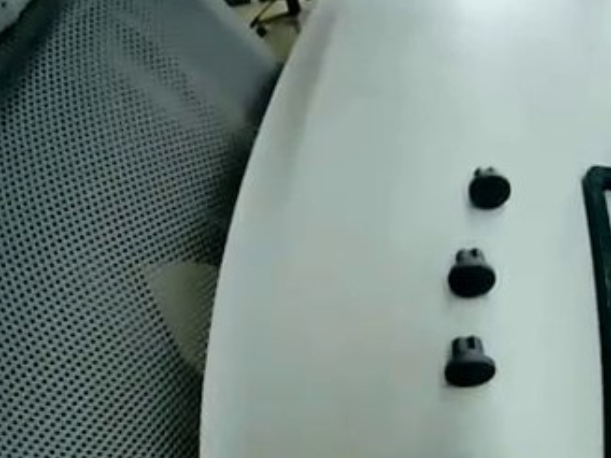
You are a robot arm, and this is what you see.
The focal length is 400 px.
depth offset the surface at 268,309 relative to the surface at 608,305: 5.2 cm
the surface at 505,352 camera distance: 13.0 cm
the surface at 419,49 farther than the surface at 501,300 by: 9.5 cm
